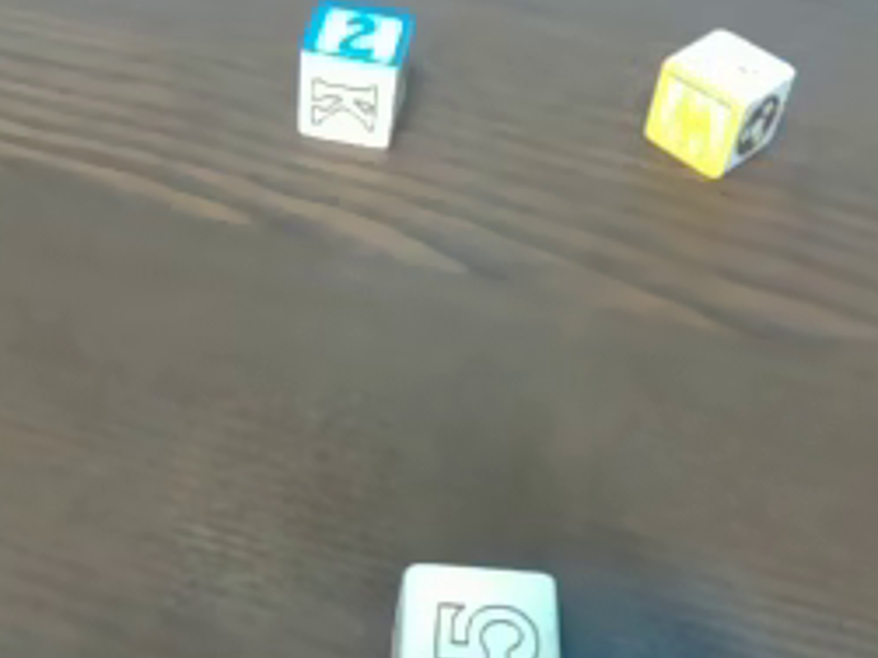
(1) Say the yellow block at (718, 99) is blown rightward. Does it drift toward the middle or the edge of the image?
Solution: the edge
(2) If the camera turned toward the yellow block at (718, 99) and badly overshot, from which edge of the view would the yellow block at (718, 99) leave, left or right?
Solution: left
